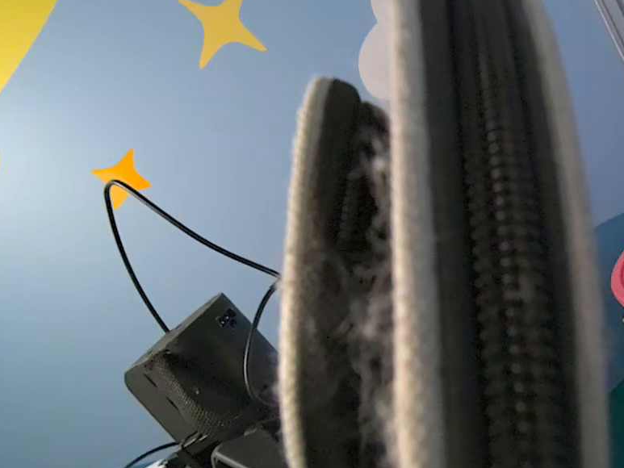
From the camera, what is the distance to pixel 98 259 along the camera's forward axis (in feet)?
2.561

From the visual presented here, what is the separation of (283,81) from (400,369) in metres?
0.706

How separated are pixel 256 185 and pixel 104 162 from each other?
0.167m

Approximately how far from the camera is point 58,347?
0.800 m

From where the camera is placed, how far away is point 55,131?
2.492 feet

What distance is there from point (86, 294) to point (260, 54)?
1.149 feet

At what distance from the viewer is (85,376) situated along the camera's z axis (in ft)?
2.640

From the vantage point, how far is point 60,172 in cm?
76.7

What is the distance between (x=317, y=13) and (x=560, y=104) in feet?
2.300

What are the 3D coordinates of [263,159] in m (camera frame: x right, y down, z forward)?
(-0.049, -0.085, 0.752)

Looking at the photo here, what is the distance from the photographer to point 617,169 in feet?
2.417

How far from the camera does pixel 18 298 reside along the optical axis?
79.2 cm

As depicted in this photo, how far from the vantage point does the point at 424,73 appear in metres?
0.064

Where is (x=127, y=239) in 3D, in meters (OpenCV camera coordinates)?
(-0.210, 0.012, 0.776)

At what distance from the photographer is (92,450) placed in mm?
818

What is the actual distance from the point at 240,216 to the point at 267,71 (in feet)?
0.557

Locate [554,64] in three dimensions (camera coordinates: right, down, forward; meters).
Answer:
(0.029, -0.019, 0.062)
